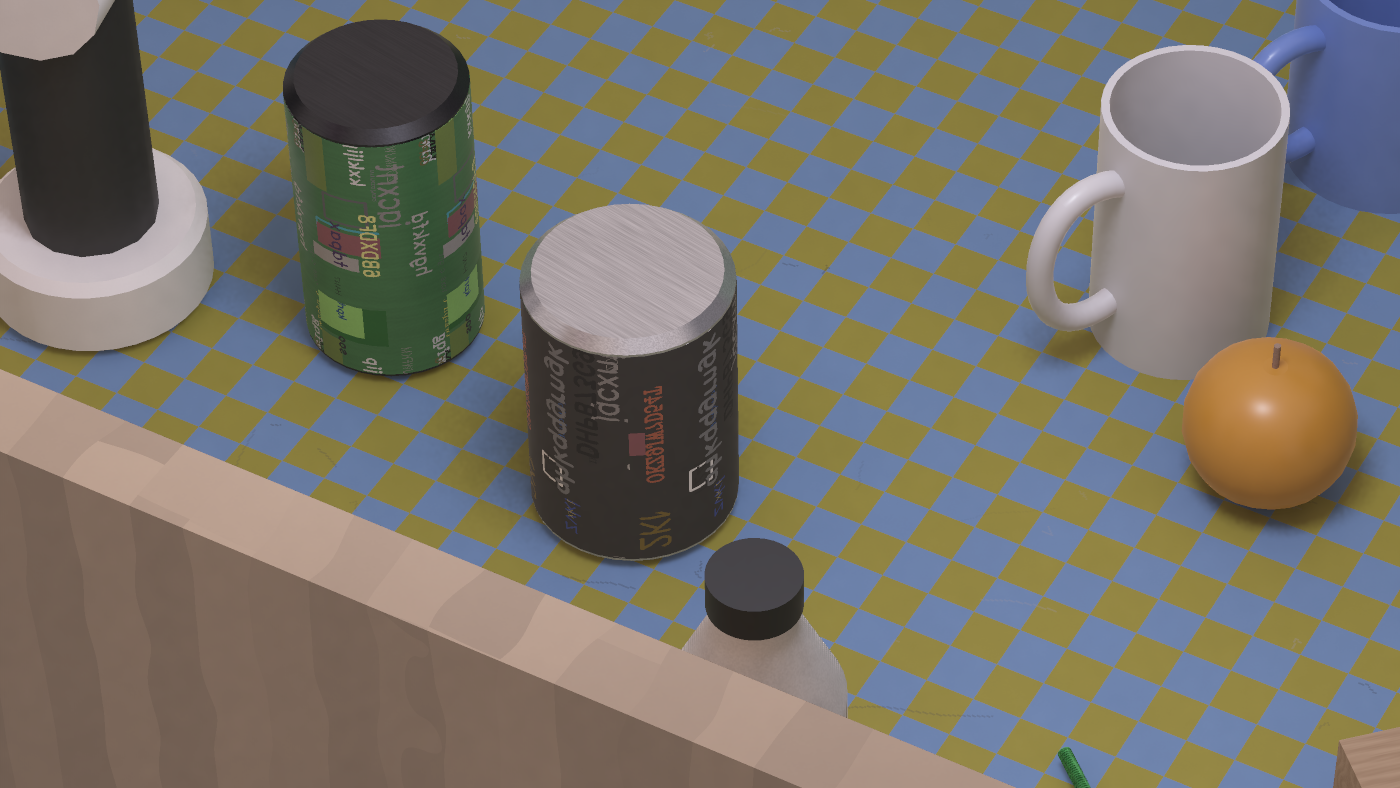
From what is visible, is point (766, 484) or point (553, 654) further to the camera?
point (766, 484)

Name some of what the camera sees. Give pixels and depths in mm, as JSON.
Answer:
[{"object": "mug", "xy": [1175, 212], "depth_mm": 1666}]

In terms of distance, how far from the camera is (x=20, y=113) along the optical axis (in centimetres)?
168.6

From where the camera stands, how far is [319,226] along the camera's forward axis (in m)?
1.683

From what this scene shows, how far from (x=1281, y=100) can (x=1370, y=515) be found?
15.0cm

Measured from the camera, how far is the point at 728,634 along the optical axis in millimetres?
1422

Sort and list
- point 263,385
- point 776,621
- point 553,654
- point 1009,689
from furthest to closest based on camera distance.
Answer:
point 263,385 > point 1009,689 > point 776,621 > point 553,654

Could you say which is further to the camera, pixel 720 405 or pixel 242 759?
pixel 720 405

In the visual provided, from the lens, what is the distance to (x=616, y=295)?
1.601 metres

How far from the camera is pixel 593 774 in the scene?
957mm

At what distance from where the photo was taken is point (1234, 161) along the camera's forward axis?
65.10 inches

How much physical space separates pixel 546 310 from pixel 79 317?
0.708 ft

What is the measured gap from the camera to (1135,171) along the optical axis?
5.453 ft

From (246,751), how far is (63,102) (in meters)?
0.691

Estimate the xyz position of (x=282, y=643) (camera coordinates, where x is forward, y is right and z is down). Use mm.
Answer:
(984, -87, 52)

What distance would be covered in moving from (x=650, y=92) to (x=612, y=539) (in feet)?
0.821

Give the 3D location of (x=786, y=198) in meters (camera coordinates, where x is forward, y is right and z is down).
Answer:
(1.795, 0.033, -0.074)

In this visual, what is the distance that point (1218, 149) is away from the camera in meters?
1.725
